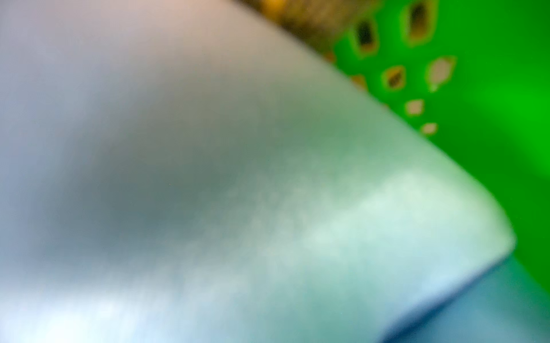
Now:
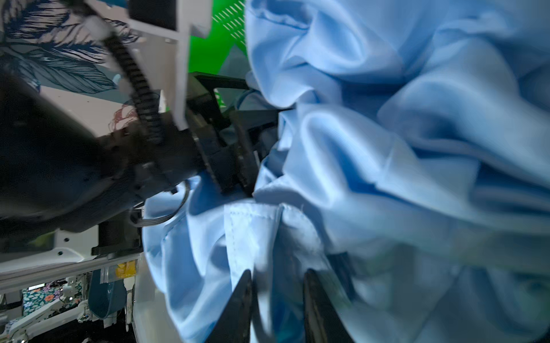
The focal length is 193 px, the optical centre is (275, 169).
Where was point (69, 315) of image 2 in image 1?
out of view
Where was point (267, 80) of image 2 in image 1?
moved
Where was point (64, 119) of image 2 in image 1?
moved
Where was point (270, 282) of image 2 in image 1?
moved
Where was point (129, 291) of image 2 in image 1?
out of view
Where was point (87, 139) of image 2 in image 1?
moved
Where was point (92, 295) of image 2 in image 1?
out of view
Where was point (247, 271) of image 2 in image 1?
moved
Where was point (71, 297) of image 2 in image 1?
out of view
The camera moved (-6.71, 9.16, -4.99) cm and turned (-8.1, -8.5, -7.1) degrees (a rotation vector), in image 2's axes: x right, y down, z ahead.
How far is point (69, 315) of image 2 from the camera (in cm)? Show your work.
Match in image 1: out of view, so can't triangulate
Depth by eye ~ 93.6 cm
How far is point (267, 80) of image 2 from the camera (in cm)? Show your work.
Match in image 1: it moved, so can't triangulate
Depth by eye ~ 11.6 cm
